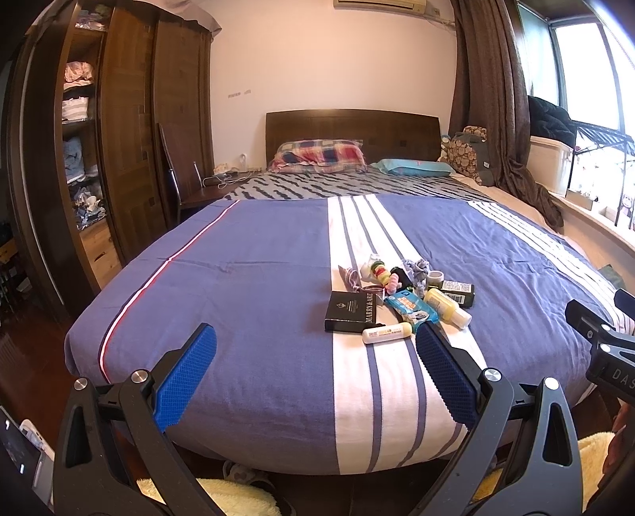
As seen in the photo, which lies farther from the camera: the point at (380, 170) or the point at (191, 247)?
point at (380, 170)
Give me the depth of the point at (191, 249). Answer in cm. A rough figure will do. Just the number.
58
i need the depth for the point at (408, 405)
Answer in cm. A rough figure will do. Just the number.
22
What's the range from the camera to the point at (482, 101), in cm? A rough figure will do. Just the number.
125
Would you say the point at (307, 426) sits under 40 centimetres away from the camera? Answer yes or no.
Yes.
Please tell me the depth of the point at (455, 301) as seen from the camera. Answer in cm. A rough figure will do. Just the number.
34
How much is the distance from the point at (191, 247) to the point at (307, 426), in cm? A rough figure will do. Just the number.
53
